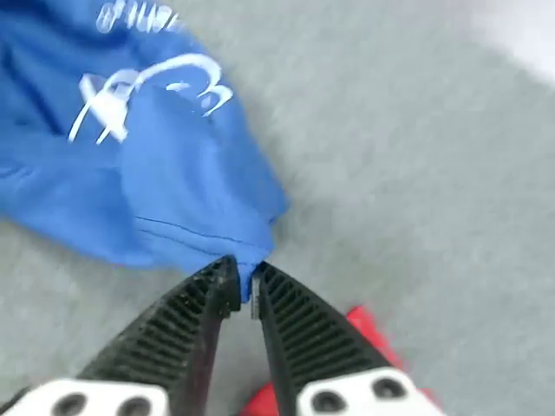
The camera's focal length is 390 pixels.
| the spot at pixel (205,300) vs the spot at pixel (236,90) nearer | the spot at pixel (205,300) |
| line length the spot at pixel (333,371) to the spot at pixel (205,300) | 0.041 m |
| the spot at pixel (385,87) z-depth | 0.376 m |
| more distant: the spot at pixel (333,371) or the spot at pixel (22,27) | the spot at pixel (22,27) |
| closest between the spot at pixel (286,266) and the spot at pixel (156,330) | the spot at pixel (156,330) |
